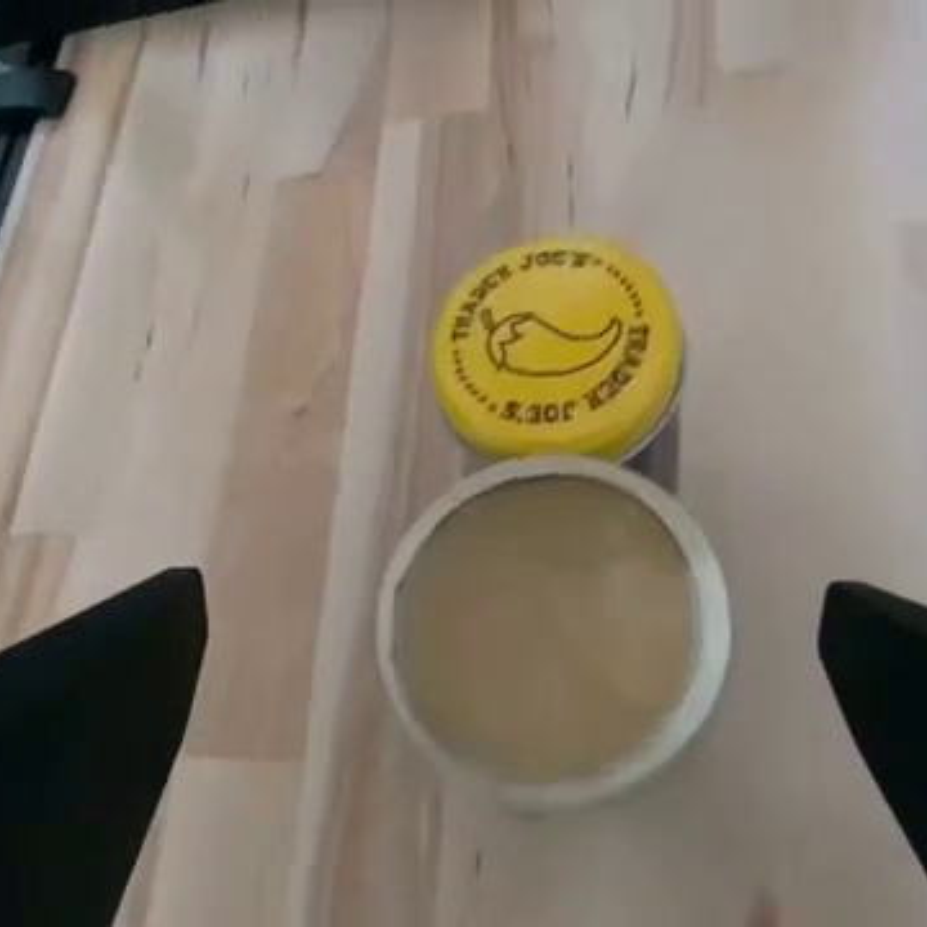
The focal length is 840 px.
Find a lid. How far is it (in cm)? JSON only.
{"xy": [557, 330], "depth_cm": 15.6}
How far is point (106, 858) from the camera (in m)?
0.082
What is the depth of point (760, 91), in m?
0.299
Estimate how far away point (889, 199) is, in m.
0.269
